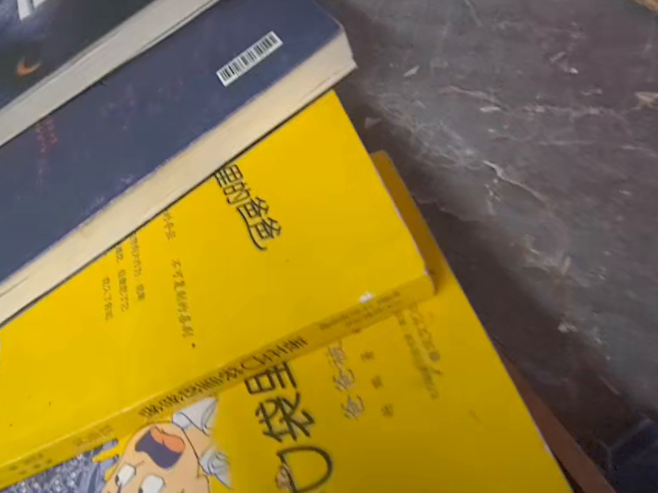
Of pixel (574, 109) and pixel (30, 451), the one in front from the camera's view is pixel (30, 451).
The distance from the camera to pixel (501, 158) is 22.7 cm.
Measured from the camera, the farther of pixel (504, 279) and pixel (644, 436) is pixel (504, 279).
The vector from pixel (644, 436) to pixel (465, 338) has a length of 5.6 cm.
The distance of pixel (30, 451) from pixel (501, 158) is about 19.2 cm.
The estimated depth of pixel (182, 247) from the camera is 19.9 cm.
Pixel (465, 338) has a depth from the camera of 16.6 cm.
